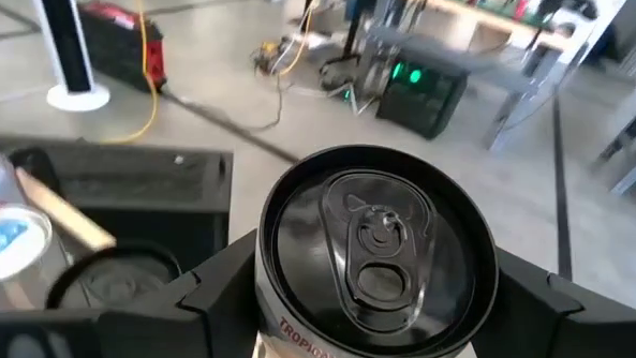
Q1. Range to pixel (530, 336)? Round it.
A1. It's 7 centimeters away.

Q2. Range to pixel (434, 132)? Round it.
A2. It's 224 centimeters away.

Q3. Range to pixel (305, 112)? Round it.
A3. It's 234 centimeters away.

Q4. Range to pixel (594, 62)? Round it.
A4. It's 412 centimeters away.

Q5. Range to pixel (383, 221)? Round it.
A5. It's 9 centimeters away.

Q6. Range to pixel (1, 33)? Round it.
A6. It's 228 centimeters away.

